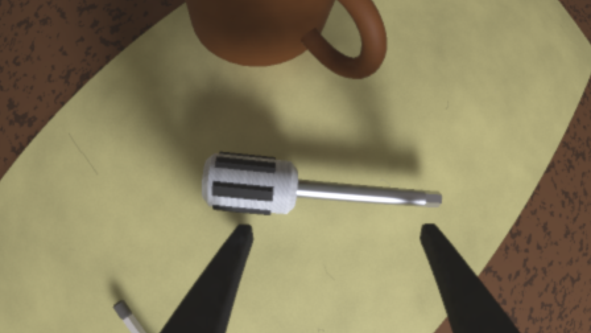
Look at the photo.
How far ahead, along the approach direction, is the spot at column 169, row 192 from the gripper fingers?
The spot at column 169, row 192: 0.8 cm.

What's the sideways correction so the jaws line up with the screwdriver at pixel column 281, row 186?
Looks like 2.3 cm to the left.

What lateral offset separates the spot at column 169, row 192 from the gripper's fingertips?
8.0 cm to the left, approximately.

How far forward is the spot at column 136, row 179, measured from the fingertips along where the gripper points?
0.7 cm.

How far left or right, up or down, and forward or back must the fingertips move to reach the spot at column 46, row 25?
It needs 17.6 cm to the left, 10.8 cm up and 4.2 cm forward.

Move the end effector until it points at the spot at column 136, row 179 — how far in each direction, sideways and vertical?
Translate 9.7 cm to the left and 2.3 cm up.

